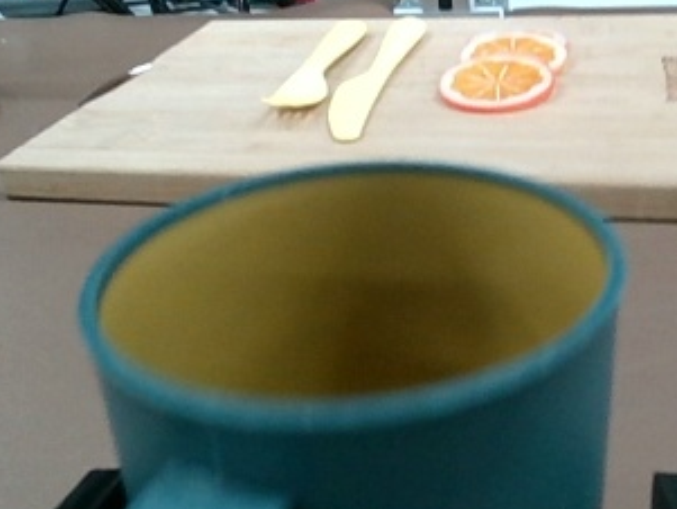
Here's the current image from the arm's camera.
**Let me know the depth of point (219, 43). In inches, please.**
21.8 inches.

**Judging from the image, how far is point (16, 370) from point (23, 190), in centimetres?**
14.1 centimetres.

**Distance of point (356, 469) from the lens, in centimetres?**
9.9 centimetres.

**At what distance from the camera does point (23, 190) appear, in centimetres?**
41.7 centimetres.

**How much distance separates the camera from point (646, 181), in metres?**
0.327 metres.

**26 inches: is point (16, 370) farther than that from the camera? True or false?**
False.

